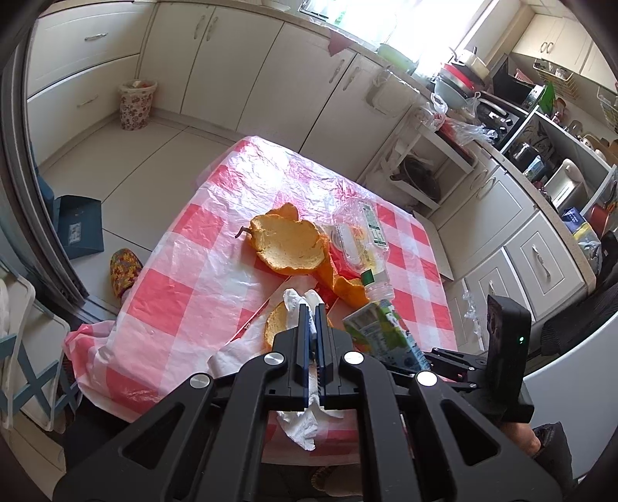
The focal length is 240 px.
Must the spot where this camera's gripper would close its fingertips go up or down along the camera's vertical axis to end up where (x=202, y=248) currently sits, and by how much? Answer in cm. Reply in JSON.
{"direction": "up", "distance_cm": 3.7}

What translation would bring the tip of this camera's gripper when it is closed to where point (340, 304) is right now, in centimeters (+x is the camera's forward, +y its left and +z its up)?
(17.2, -4.3, -3.5)

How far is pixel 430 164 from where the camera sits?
1120 mm

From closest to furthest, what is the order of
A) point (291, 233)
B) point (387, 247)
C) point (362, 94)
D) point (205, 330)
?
1. point (205, 330)
2. point (291, 233)
3. point (387, 247)
4. point (362, 94)

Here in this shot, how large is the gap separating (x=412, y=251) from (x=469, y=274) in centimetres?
55.3

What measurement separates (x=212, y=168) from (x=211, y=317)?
0.383 m

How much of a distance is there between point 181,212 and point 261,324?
17.5cm

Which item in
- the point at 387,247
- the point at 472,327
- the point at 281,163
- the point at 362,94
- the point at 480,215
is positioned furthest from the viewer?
the point at 362,94

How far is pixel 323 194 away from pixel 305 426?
381mm

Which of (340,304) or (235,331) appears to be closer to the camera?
(235,331)

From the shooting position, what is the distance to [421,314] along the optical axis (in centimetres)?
36.9

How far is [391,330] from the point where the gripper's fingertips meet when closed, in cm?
11.6

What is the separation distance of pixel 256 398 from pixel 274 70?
1.224m

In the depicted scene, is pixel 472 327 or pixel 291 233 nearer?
pixel 291 233

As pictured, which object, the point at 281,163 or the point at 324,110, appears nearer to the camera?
the point at 281,163

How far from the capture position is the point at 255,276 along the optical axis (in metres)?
0.272

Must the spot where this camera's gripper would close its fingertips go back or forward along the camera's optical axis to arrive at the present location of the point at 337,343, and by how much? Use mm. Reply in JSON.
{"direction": "back", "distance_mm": 38}

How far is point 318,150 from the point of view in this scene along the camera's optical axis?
3.903ft

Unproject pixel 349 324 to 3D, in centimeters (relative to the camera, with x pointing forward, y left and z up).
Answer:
(23.5, -4.3, -7.5)

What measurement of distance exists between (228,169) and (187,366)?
0.303 meters

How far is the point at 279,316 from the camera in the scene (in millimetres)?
228

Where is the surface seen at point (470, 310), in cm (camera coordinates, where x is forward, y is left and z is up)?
(74.1, -62.4, -22.9)

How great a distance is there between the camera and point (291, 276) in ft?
0.966

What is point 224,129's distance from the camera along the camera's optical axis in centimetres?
112.5

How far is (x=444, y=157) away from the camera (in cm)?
109.1

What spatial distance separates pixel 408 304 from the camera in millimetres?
371

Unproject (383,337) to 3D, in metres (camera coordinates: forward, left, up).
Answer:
(0.211, -0.073, -0.084)
